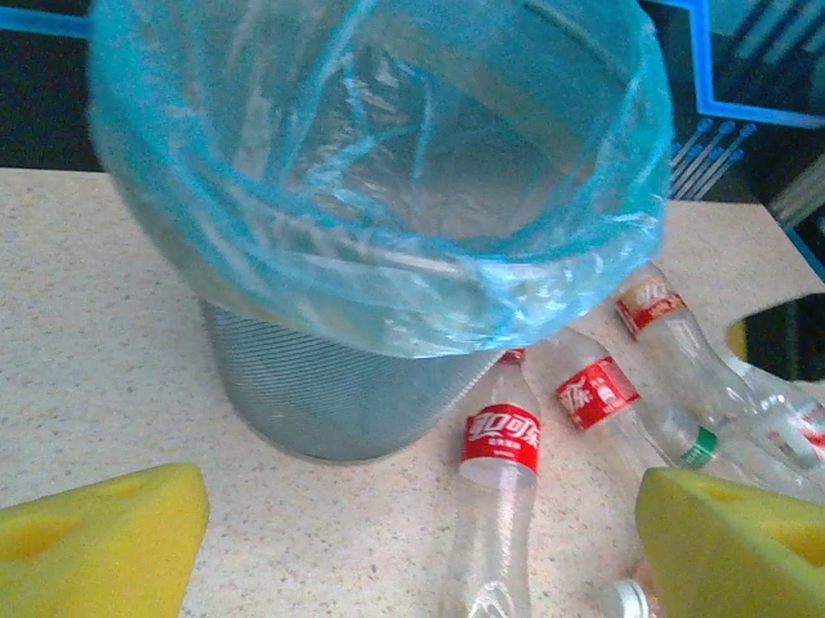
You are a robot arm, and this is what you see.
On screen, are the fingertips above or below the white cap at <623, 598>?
In the image, the fingertips are above the white cap at <623, 598>.
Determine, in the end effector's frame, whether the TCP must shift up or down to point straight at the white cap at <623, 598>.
Move down.
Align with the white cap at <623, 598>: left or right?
Right for the white cap at <623, 598>.
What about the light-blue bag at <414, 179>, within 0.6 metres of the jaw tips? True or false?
True.
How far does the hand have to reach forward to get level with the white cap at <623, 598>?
Still 0.154 metres.
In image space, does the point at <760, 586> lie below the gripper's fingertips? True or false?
True.
